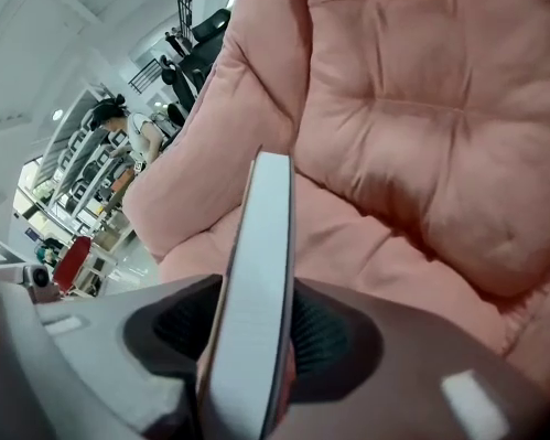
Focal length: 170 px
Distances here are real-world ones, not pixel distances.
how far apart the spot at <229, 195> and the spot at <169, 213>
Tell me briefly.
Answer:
It's about 0.121 metres.
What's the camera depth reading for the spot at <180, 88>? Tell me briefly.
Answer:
The camera is 0.894 metres from the spot at <180, 88>.
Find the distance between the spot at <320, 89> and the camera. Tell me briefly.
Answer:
Roughly 0.208 metres.
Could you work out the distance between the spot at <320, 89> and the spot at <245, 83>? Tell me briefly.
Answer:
Somewhere around 0.133 metres.
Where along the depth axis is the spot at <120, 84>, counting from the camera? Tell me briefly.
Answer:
The spot at <120, 84> sits about 1.231 metres away.
